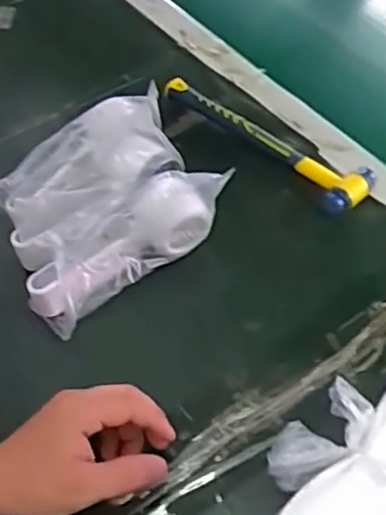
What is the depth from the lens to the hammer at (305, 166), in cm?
67.7
